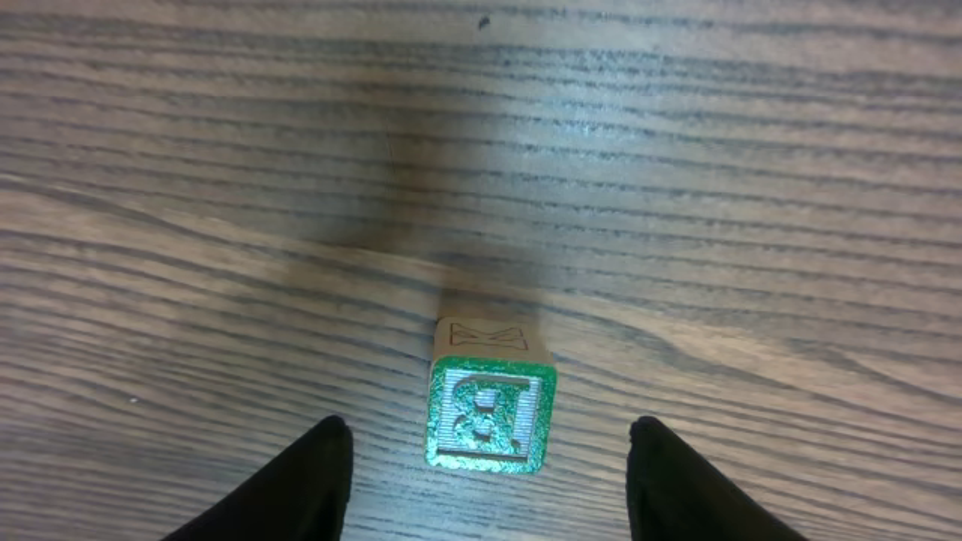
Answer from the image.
depth from camera for the green block
Measure in centimetres. Roughly is fine.
Answer:
About 11 centimetres from the camera.
What's the minimum gripper opening that fits around the green block? Measure in centimetres. Roughly is fine.
Answer:
It measures about 3 centimetres.
